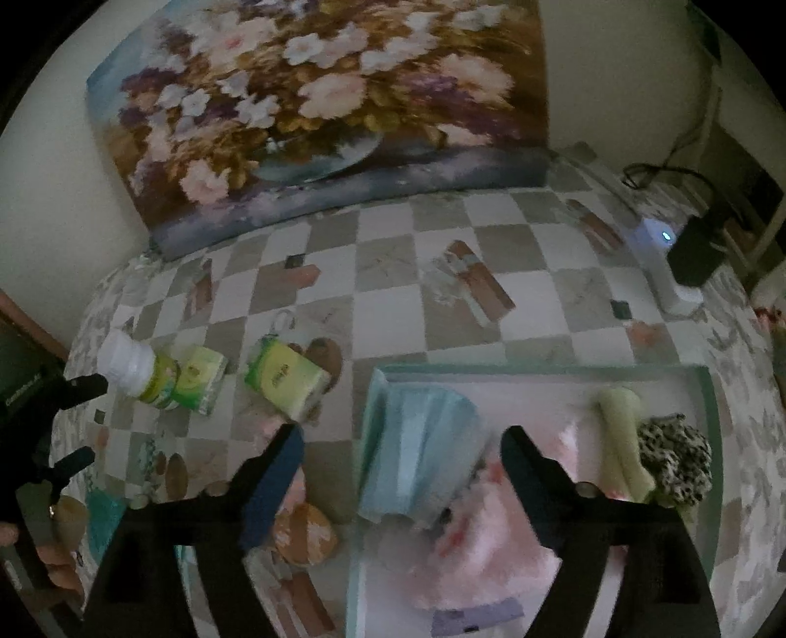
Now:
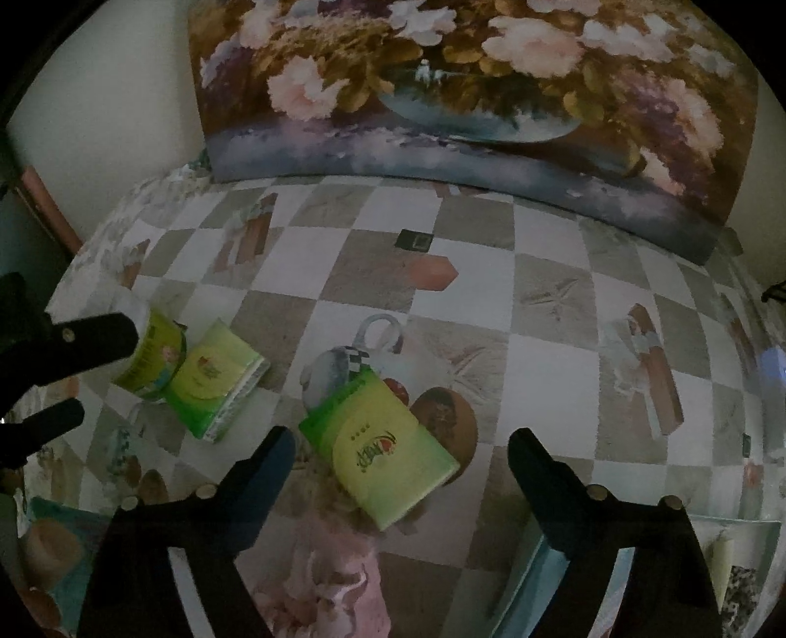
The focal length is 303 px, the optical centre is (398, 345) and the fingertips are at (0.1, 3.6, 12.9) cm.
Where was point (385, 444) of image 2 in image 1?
[284, 370]
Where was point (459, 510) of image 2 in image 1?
[341, 404]
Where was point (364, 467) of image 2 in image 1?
[276, 385]
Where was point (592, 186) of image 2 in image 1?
[413, 171]
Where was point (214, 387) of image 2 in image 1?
[199, 379]
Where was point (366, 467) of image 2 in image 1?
[277, 385]
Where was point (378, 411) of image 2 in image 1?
[279, 356]
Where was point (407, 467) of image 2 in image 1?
[296, 378]
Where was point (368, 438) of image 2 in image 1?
[275, 371]
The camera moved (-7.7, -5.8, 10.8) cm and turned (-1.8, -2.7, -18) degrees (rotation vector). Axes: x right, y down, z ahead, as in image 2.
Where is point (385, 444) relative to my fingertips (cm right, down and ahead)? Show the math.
Match in image 1: (284, 370)
Lens distortion: small
Corrected for the turn = (284, 370) rotated by (1.8, 2.7, 18) degrees = (299, 327)
Parallax in y = 327 − 444 = -117 px
Pixels from centre = 327 − 345 = -18 px
Depth = (focal length × move down − pixels from centre × move ahead) ÷ parallax = (303 × (-5.8) − (-18) × 10.8) ÷ (-117) = (-1757.4 − (-194.4)) ÷ (-117) = -1563 ÷ (-117) = 13.4 cm
Right of the camera ≈ -0.6 cm
Down from the camera ≈ 4.6 cm
From the fingertips = (right, down, depth) − fingertips = (-0.6, 4.6, 13.4) − (0.1, 3.6, 12.9) = (-0.7, 1.0, 0.5) cm
Would closing now pinch that exact spot? maybe
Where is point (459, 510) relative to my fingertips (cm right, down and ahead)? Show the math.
Match in image 1: (341, 404)
Lens distortion: too large to triangulate
Depth by eye ≈ 13.3 cm
Right of the camera ≈ 3.1 cm
Down from the camera ≈ 8.2 cm
From the fingertips = (right, down, depth) − fingertips = (3.1, 8.2, 13.3) − (0.1, 3.6, 12.9) = (3.0, 4.6, 0.4) cm
Would closing now pinch that exact spot? no
